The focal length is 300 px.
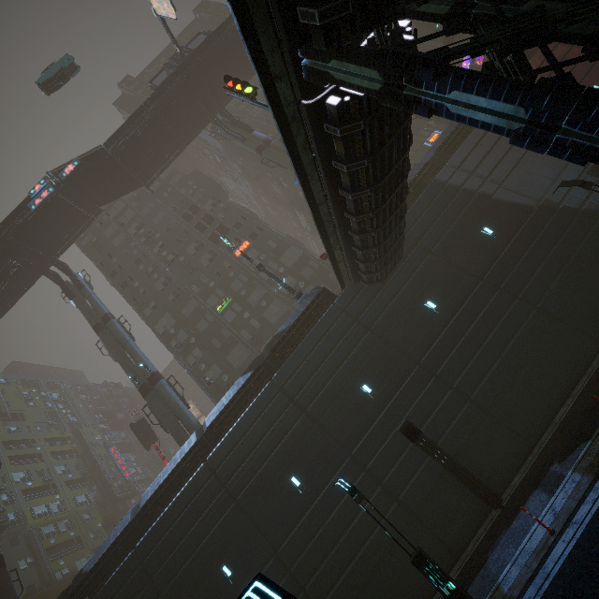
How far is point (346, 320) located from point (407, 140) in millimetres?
10301

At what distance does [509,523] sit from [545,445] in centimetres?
370

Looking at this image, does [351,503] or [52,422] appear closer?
[351,503]

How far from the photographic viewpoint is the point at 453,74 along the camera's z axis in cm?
550

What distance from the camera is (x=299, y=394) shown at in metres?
17.2

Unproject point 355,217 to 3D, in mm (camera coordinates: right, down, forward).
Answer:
(2156, -3170, 11594)

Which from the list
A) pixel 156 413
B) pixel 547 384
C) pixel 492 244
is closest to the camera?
pixel 547 384

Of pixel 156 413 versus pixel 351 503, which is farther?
pixel 156 413

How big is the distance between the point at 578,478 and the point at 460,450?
5078mm

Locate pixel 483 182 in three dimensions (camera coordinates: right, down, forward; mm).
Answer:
(11514, -7354, 18750)

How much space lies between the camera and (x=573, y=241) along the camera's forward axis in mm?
16078

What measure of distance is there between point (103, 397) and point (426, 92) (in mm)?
84825

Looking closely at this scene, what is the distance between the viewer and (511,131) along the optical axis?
557cm

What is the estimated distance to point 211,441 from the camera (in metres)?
18.1

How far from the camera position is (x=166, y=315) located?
34469 mm

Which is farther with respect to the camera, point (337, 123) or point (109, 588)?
point (109, 588)

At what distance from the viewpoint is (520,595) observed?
28.4ft

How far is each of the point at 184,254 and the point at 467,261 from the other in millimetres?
30924

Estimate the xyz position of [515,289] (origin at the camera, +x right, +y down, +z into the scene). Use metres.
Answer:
(11.56, -0.53, 16.05)

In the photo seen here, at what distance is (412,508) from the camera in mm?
13977

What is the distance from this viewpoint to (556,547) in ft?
28.4

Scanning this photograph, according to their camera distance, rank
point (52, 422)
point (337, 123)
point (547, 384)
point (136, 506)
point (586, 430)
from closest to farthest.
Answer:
point (337, 123) < point (586, 430) < point (547, 384) < point (136, 506) < point (52, 422)

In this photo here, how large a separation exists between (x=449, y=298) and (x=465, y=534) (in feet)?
36.9
